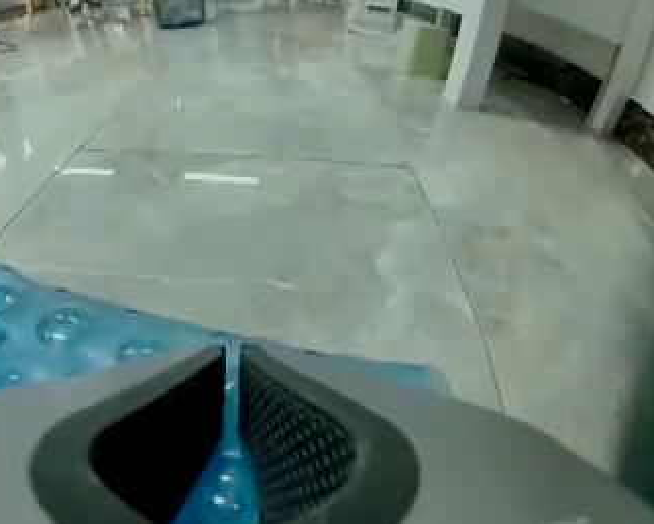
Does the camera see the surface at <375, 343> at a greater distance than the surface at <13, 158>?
No.

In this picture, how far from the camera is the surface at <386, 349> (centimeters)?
19.6 cm.

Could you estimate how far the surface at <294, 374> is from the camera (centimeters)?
8.9 cm.

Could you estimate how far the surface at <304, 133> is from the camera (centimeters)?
35.7 cm.

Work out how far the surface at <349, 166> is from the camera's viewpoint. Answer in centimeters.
32.3 cm.

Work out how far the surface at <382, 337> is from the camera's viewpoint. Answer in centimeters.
20.1 cm.

